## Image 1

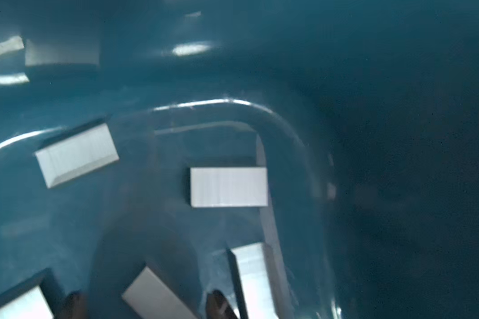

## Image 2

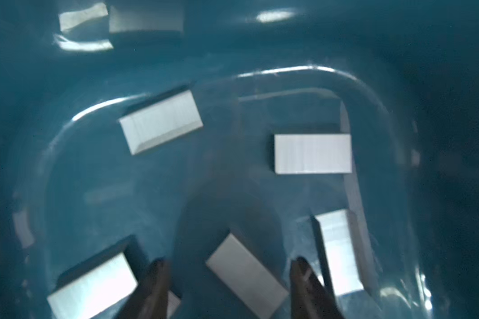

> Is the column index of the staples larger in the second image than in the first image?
yes
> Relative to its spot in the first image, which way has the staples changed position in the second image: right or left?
right
